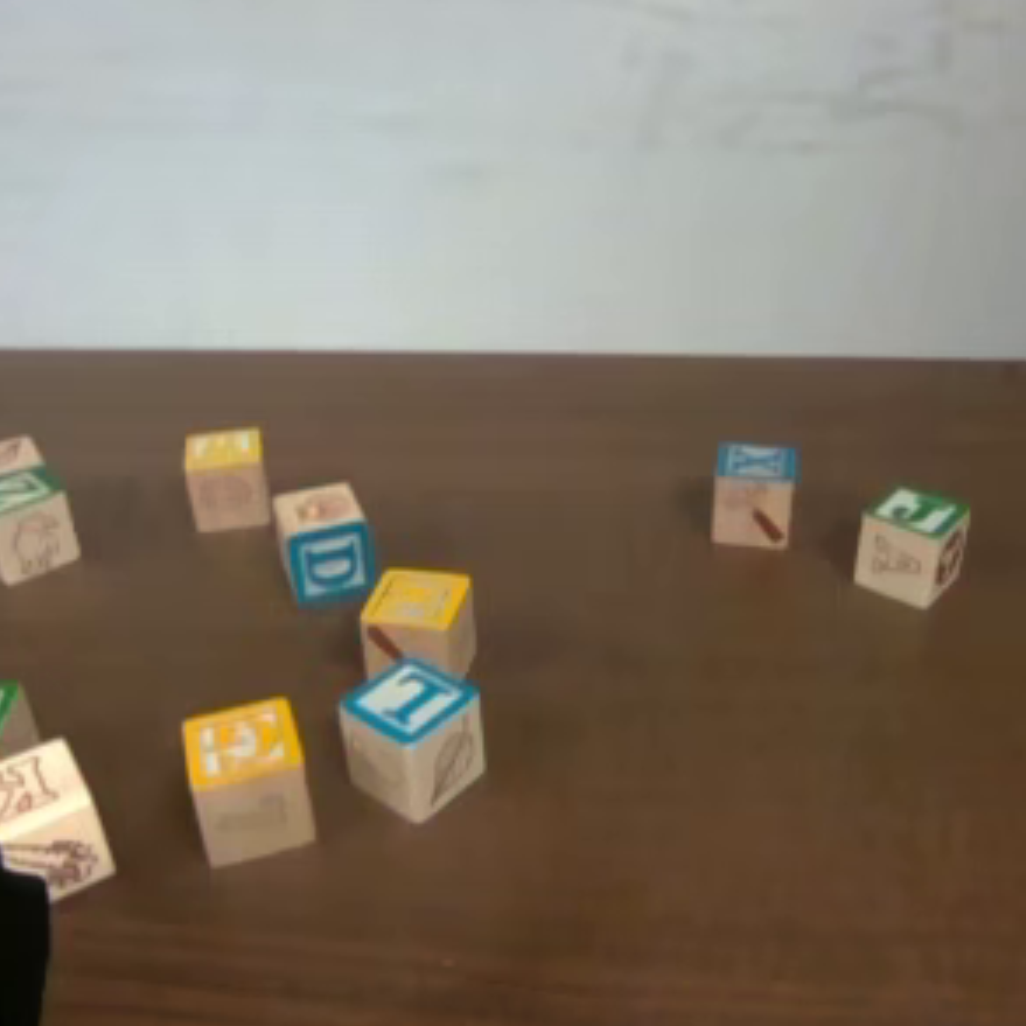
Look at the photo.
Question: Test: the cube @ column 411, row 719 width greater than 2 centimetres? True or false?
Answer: true

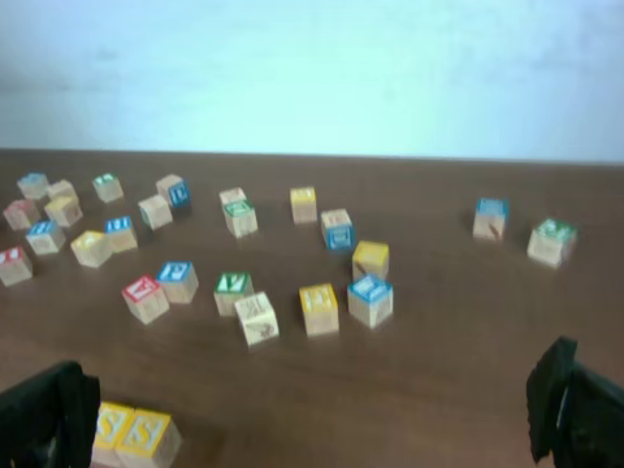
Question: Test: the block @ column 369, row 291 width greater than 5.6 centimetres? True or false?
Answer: false

